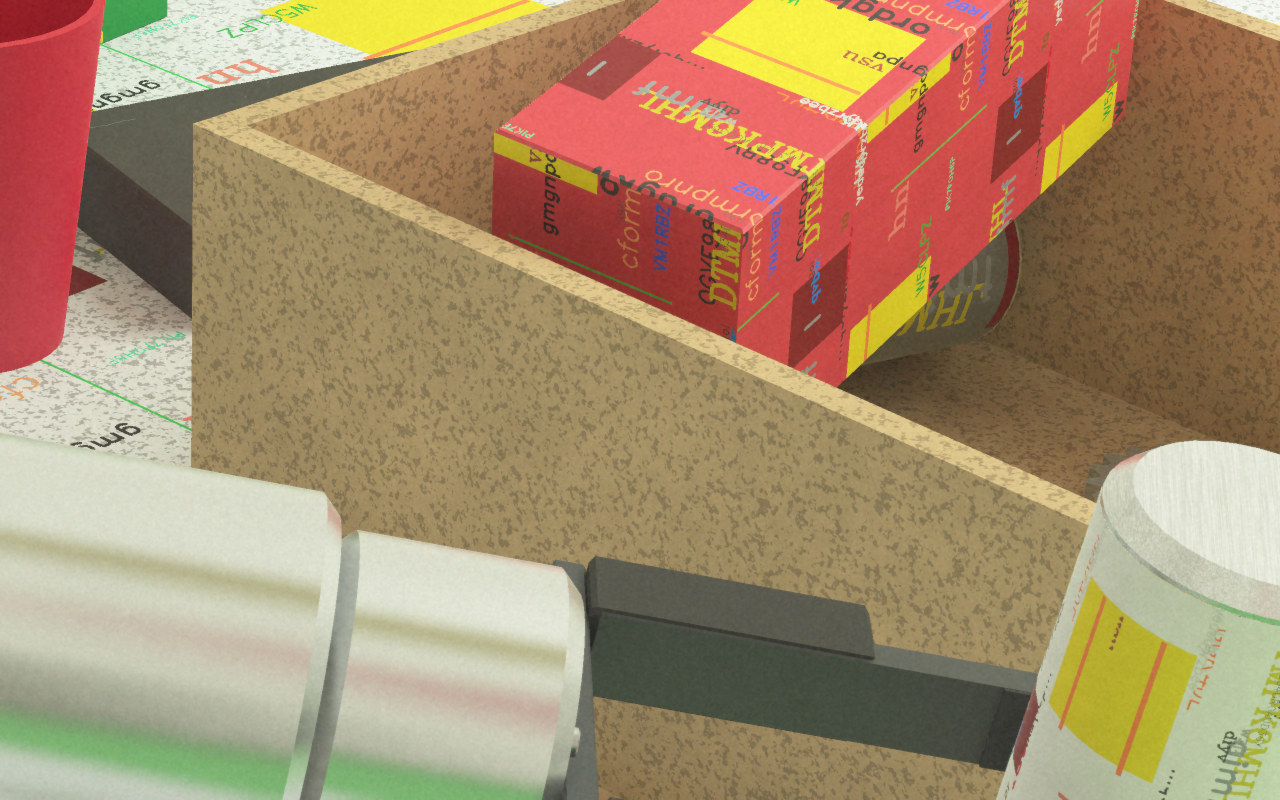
### How far off is pixel x=477, y=110 from whoever took this picture? Reply in plain English.
The z-distance from the camera to pixel x=477, y=110 is 1126 mm.

### What distance is the box at x=807, y=156 from the camera at? Reply in plain English.
Measured from the camera, the box at x=807, y=156 is 1019 mm away.

### Could you estimate how far pixel x=412, y=563 is from the camera? Reply in plain English.
From where the picture was taken, pixel x=412, y=563 is about 731 mm away.

### Distance from pixel x=477, y=110 to pixel x=31, y=264? Reply in plain English.
The distance from pixel x=31, y=264 to pixel x=477, y=110 is 149 mm.

### which of pixel x=31, y=264 and pixel x=533, y=652 does the camera see from farther away
Reply in plain English.
Looking at pixel x=31, y=264 and pixel x=533, y=652, the one further back is pixel x=31, y=264.

### i need the depth for pixel x=1225, y=432
Reply in plain English.
The camera is separated from pixel x=1225, y=432 by 1202 mm.

### Please report the distance between the lens and pixel x=487, y=200. Reply in plain English.
The estimated depth of pixel x=487, y=200 from the camera is 1141 mm.

### Determine the distance from the box at x=807, y=156 to pixel x=412, y=563. Reply in plain English.
Measured point to point, the box at x=807, y=156 and pixel x=412, y=563 are 308 mm apart.

